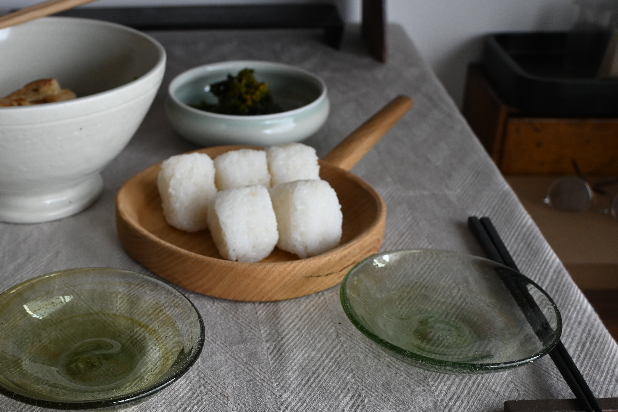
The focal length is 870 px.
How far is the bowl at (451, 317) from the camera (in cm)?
50.9
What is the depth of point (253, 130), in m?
0.75
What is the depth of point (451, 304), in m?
0.50
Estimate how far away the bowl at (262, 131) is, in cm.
77.3
